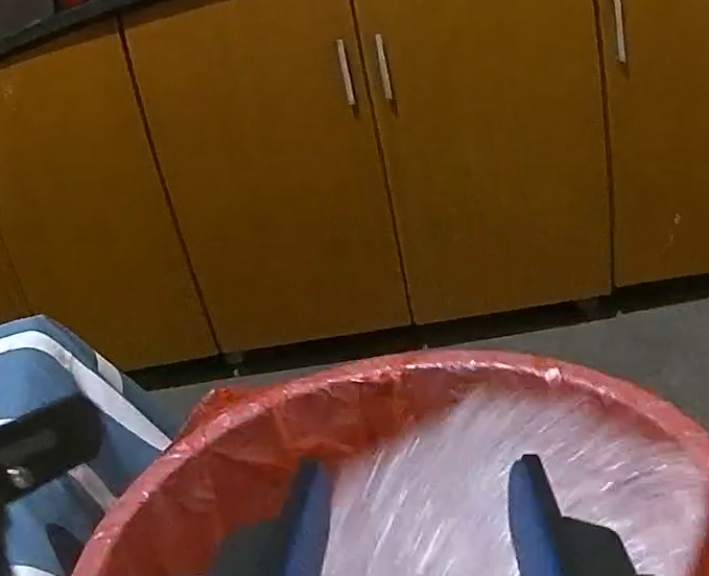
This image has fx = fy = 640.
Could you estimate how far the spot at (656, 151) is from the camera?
~98.7 cm
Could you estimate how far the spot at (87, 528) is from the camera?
~32.1 cm
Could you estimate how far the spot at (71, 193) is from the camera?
~108.0 cm
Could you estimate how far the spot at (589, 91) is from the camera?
~94.9 cm
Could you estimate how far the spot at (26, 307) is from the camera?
~119.7 cm
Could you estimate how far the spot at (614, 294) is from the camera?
~117.9 cm
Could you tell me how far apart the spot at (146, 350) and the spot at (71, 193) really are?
~34.5 cm
